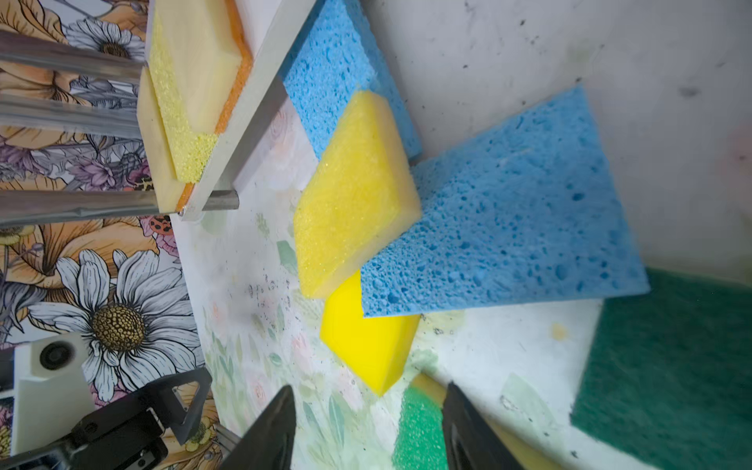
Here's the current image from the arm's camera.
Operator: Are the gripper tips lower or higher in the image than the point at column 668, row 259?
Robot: lower
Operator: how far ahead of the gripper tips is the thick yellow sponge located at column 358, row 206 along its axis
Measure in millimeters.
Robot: approx. 63 mm
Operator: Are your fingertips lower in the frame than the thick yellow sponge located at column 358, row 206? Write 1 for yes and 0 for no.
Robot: 1
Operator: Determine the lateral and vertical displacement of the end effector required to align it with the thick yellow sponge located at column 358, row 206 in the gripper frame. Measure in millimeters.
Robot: left 6 mm / up 45 mm
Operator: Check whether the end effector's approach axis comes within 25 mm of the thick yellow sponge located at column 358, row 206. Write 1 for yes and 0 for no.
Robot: 0
